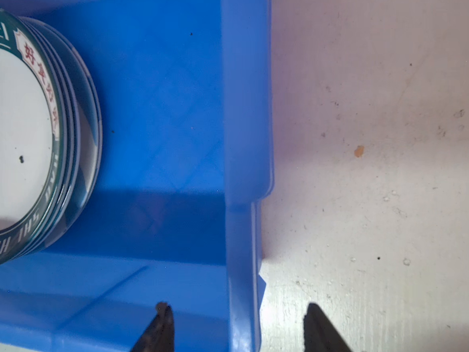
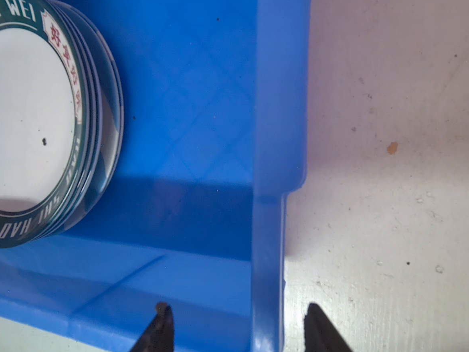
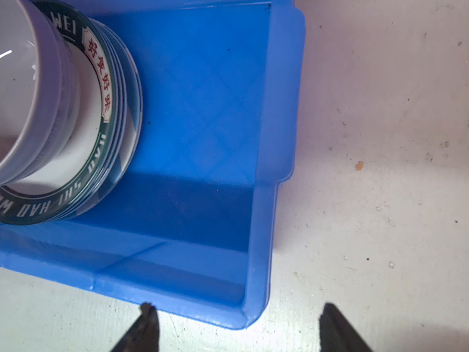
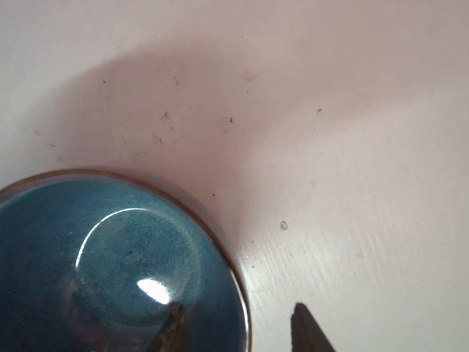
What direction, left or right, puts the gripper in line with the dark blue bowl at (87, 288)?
left
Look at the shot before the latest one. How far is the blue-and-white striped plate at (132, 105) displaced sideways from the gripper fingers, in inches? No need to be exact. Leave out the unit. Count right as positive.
-4
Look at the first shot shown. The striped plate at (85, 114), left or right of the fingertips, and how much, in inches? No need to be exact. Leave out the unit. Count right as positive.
-5
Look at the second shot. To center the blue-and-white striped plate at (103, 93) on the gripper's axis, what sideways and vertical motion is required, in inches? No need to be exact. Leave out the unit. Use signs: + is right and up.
[-4, 2]
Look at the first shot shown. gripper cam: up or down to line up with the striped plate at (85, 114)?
up
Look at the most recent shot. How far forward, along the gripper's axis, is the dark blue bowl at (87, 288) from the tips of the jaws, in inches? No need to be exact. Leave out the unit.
2
